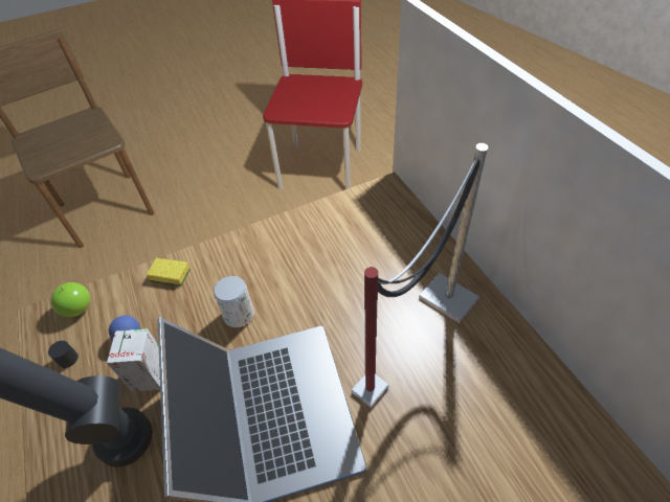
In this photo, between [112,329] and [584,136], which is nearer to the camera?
[584,136]

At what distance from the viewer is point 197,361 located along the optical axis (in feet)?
3.145

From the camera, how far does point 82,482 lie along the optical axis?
92.4cm

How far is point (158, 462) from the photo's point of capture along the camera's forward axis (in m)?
0.941

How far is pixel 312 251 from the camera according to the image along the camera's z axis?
4.179ft

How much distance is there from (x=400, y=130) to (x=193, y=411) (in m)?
0.888

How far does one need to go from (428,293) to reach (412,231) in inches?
8.49

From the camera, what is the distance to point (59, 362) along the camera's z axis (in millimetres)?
1066

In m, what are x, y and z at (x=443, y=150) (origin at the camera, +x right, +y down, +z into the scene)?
(0.261, -0.243, 1.165)

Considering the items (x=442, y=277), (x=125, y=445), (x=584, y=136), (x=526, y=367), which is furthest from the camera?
(x=442, y=277)

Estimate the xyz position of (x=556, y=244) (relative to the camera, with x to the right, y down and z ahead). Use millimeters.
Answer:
(420, -13, 918)

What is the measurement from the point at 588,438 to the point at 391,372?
0.396 m

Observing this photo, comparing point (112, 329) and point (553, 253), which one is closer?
point (553, 253)

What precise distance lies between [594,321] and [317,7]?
1951 mm

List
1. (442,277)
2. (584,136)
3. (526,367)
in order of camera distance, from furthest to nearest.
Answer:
(442,277)
(526,367)
(584,136)

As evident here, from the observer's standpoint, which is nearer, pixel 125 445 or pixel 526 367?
pixel 125 445

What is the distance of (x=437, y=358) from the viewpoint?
1056 mm

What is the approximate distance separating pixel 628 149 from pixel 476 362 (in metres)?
0.530

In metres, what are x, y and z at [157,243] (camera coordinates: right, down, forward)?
(-0.899, -0.040, 2.450)

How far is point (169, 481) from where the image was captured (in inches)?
29.06

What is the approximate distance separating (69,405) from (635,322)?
0.944 m

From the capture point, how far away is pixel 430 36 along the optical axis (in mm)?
1043

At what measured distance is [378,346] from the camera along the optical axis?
3.547ft
